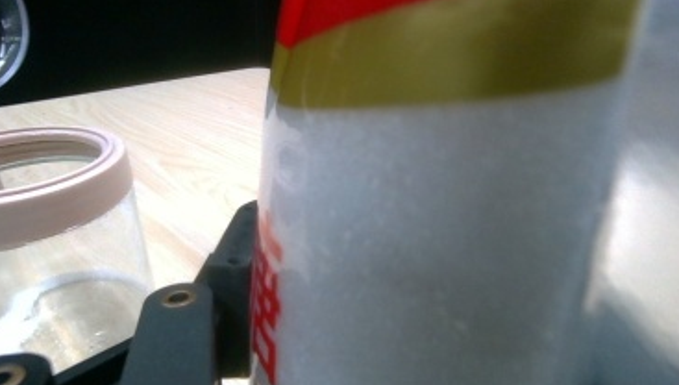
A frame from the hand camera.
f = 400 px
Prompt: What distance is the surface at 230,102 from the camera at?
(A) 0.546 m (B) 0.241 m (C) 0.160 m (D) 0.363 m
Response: A

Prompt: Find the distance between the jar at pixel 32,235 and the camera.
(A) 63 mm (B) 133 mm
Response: B

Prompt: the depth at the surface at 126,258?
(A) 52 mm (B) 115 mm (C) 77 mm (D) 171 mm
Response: D

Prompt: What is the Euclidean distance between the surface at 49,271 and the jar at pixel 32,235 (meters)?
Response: 0.019 m.

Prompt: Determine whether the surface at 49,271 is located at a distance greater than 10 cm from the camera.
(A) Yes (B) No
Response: A

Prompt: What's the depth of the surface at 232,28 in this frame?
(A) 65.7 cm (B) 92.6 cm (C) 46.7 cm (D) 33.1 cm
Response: B

